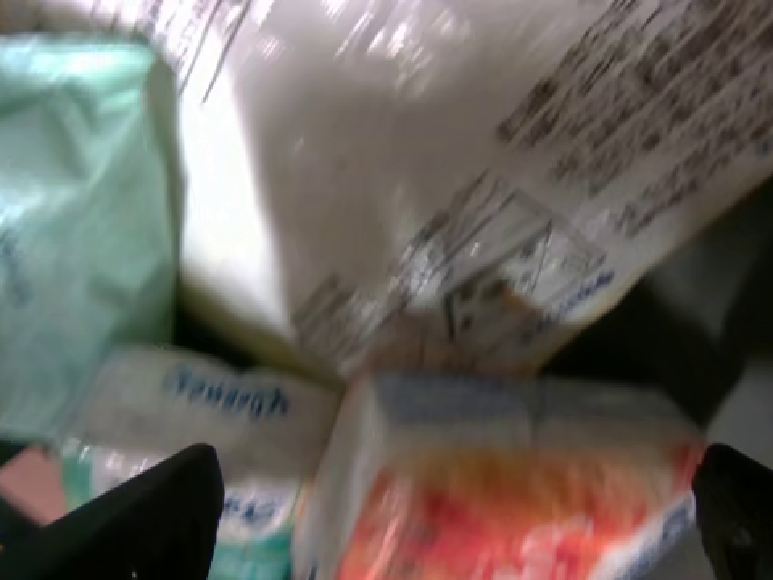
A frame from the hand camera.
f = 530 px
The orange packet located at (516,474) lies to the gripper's right.
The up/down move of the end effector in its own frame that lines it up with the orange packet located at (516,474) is 1 centimetre up.
